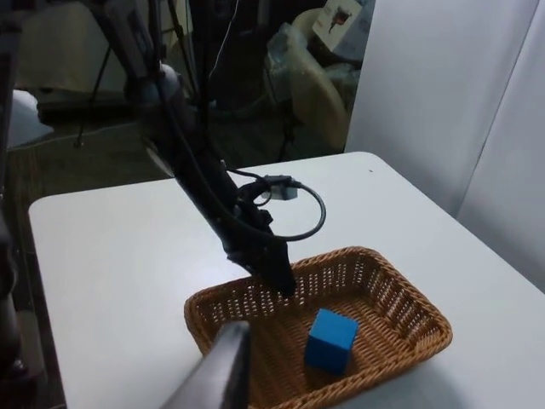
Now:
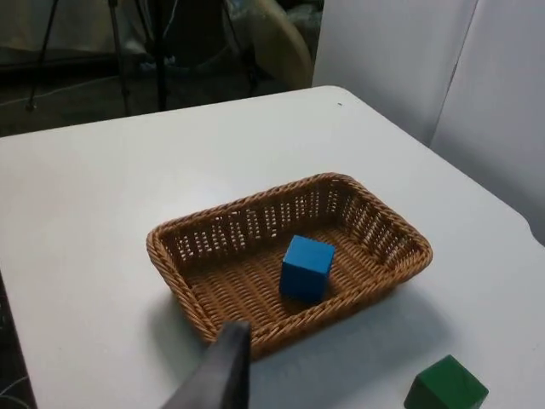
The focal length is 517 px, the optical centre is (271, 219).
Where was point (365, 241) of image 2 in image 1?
[389, 314]
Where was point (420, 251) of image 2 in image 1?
[440, 331]
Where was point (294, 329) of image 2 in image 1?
[316, 404]
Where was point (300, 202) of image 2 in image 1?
[327, 273]
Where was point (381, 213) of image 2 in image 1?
[404, 290]
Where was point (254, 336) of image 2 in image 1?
[278, 408]
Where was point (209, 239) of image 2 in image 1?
[240, 305]
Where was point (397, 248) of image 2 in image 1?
[418, 325]
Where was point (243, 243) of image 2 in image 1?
[272, 309]
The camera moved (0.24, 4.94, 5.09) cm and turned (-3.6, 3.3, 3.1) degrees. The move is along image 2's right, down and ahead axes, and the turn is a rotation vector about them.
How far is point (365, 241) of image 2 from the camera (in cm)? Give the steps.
Same point in image 1: (389, 314)
Lens distortion: small
Without the rotation = (389, 314) rotated by (3.6, -3.3, -3.1) degrees = (361, 274)
Parallax in y = 274 − 241 = 33 px
Pixels from centre = 274 − 219 = 55 px
Depth = (focal length × move down − pixels from centre × move ahead) ÷ parallax = (517 × 4.94 − 55 × 5.09) ÷ 33 = (2553.98 − 279.95) ÷ 33 = 2274.03 ÷ 33 = 68.9 cm
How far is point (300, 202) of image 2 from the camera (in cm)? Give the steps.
Same point in image 1: (327, 273)
Lens distortion: small
Without the rotation = (327, 273) rotated by (3.6, -3.3, -3.1) degrees = (299, 238)
Parallax in y = 238 − 202 = 36 px
Pixels from centre = 238 − 219 = 19 px
Depth = (focal length × move down − pixels from centre × move ahead) ÷ parallax = (517 × 4.94 − 19 × 5.09) ÷ 36 = (2553.98 − 96.71) ÷ 36 = 2457.27 ÷ 36 = 68.3 cm
